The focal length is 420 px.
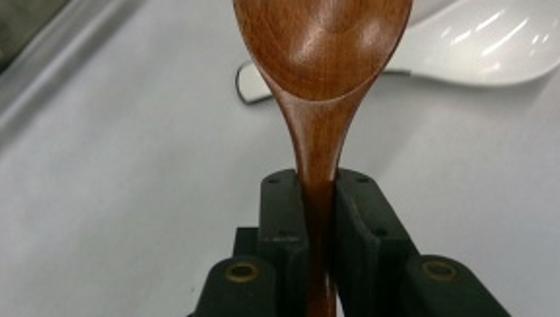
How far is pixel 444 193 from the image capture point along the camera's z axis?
171mm

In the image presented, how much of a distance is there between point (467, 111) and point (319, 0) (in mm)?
122

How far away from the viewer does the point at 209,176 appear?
0.544 feet

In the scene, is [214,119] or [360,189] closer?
[360,189]

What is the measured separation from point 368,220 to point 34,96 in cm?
15.1

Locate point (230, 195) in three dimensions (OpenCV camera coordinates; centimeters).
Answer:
(-1.9, 1.5, 16.5)

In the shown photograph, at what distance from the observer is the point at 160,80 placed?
0.17m

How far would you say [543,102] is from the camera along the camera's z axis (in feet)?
0.60

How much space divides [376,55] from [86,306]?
5.36 inches

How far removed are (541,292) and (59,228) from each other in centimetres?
19.0

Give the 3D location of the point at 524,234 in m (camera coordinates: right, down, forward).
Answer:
(0.099, 0.031, 0.169)

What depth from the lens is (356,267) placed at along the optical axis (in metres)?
0.07

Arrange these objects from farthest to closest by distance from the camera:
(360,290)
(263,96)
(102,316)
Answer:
(263,96), (102,316), (360,290)

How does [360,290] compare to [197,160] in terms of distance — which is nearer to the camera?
[360,290]

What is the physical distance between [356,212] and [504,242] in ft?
0.39

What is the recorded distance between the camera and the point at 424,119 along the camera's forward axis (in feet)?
0.58

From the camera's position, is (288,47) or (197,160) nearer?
(288,47)

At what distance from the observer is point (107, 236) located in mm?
158

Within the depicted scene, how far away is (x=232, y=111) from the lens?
172mm

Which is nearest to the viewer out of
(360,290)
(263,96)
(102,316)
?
(360,290)

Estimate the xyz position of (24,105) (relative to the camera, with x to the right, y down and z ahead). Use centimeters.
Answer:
(-10.1, -2.1, 16.7)

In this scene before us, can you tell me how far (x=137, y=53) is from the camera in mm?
175

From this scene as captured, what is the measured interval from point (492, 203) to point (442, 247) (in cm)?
2.9
